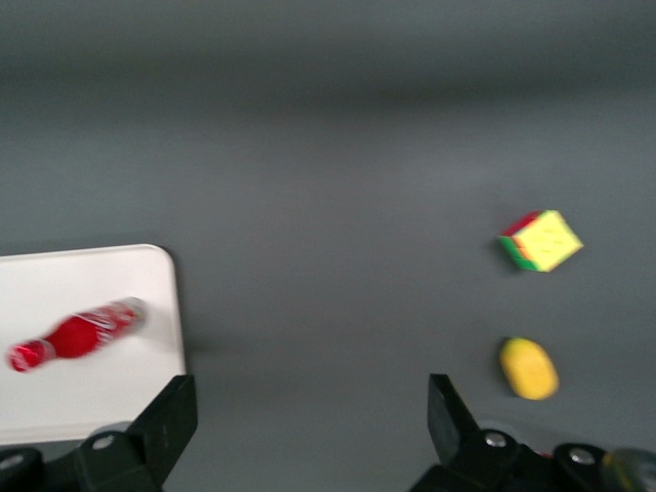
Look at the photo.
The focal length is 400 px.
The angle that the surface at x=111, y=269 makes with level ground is 1 degree.
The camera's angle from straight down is 3 degrees.
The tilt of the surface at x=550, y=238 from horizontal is 2 degrees.
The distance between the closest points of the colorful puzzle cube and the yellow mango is 3 inches.
